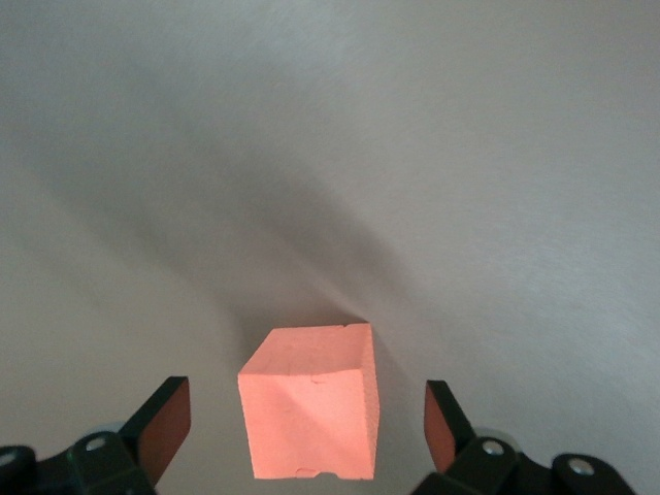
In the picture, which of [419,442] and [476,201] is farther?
[419,442]

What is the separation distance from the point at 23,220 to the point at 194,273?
0.12 metres

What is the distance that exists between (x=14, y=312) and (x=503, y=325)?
324 millimetres

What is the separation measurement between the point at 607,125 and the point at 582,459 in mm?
167

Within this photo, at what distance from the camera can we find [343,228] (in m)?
0.23

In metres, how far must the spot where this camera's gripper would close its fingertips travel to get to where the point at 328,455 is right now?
0.03

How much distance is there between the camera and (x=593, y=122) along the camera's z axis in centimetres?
19.7

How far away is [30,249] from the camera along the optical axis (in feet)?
0.88

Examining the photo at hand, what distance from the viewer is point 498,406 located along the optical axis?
0.23 metres

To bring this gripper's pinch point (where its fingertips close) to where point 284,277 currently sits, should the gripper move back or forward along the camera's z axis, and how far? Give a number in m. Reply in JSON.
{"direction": "forward", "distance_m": 0.075}

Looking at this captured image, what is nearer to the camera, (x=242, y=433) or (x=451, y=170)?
(x=451, y=170)

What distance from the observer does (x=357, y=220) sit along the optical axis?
226 mm

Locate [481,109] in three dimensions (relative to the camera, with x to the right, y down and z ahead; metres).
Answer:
(0.076, -0.073, 0.205)

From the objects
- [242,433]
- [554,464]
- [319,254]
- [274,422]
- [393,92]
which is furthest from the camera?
[242,433]

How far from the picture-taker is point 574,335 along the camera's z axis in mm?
216

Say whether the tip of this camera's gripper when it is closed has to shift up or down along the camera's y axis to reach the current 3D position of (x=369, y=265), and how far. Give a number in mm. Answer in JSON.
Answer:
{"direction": "up", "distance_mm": 54}

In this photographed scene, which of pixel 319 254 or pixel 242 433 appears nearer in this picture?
pixel 319 254

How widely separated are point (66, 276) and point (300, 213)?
0.17 meters

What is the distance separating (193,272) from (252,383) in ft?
0.33

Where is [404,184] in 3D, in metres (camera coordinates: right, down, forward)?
(0.039, -0.037, 0.218)

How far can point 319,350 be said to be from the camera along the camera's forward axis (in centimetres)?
19.9

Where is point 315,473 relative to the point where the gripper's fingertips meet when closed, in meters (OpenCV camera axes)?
(0.002, 0.034, 0.007)

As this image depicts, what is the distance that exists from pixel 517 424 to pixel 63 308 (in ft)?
0.98

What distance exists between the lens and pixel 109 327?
0.876 feet

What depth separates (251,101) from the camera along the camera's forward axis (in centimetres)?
22.4

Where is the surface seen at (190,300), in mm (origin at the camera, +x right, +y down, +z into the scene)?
(-91, 31, 253)

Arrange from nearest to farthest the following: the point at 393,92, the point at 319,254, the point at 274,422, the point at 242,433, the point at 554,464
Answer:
the point at 554,464
the point at 274,422
the point at 393,92
the point at 319,254
the point at 242,433
